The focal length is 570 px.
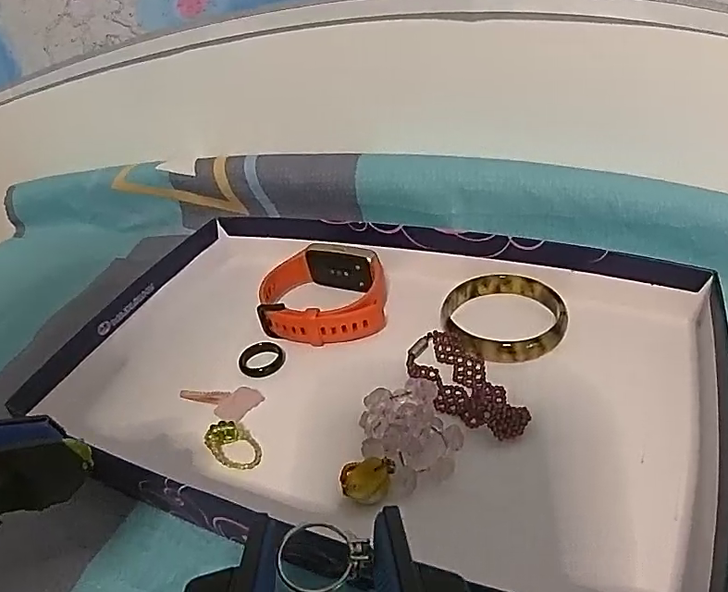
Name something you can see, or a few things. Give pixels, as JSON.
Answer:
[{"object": "brown bangle", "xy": [505, 317]}, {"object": "thin silver ring", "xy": [318, 565]}, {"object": "orange watch", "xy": [327, 306]}]

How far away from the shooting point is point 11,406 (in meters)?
0.23

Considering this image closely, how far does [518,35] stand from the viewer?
304 mm

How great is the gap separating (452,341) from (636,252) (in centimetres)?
14.6

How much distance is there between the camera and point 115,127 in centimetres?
47.2

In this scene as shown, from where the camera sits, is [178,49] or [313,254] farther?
[178,49]

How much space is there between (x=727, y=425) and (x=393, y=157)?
0.876ft

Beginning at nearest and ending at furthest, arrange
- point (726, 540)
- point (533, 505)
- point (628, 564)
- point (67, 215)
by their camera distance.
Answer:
point (726, 540)
point (628, 564)
point (533, 505)
point (67, 215)

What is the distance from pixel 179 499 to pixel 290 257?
16.4cm

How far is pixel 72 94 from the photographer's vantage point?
47.0 centimetres

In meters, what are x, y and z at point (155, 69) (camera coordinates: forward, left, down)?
(0.420, 0.165, -0.192)

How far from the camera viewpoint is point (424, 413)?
222 millimetres

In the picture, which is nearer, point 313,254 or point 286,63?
point 313,254

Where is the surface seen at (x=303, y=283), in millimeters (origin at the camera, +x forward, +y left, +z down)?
(327, 34, -7)

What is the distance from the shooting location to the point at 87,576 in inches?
7.09

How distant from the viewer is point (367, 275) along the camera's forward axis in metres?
0.30

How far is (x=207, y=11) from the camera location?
1.225ft

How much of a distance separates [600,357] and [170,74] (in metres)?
0.38
